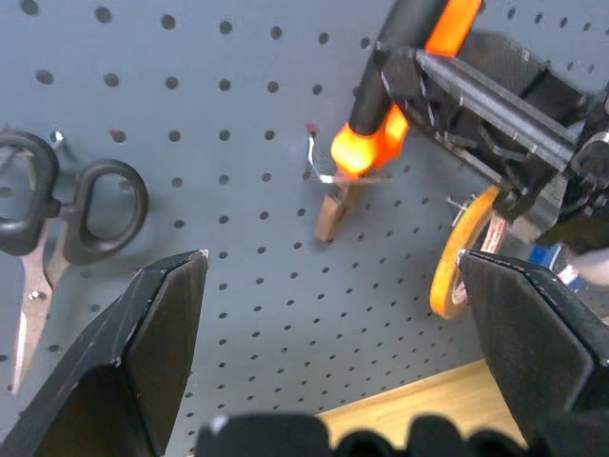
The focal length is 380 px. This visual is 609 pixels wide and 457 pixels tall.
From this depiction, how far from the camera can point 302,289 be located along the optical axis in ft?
0.91

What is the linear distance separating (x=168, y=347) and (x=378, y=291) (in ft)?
0.83

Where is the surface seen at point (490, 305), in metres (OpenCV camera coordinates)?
(0.046, 0.018, 0.091)

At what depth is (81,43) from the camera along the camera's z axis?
157 millimetres

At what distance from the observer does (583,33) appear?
257 millimetres

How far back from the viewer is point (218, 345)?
0.27m

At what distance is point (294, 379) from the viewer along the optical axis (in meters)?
0.33

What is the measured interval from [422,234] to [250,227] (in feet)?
0.46

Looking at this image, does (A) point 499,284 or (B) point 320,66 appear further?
(B) point 320,66

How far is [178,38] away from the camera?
0.17 metres

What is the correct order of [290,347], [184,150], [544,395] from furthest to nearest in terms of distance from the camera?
1. [290,347]
2. [184,150]
3. [544,395]

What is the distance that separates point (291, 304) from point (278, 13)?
19.0cm

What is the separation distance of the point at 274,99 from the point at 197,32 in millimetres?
49

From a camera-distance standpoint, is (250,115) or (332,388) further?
(332,388)

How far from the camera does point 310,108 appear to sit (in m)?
0.21

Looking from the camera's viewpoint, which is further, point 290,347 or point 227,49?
point 290,347

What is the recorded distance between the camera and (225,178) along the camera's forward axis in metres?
0.21

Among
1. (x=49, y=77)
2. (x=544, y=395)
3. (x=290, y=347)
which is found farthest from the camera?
(x=290, y=347)

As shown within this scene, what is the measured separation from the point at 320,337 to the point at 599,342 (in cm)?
26.3

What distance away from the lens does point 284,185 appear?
0.738ft

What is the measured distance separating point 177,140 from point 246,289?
0.11m

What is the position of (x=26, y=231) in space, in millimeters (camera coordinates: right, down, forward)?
(-119, 0, 159)

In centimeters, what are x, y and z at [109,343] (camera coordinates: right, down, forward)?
(-3.3, 1.9, 6.3)
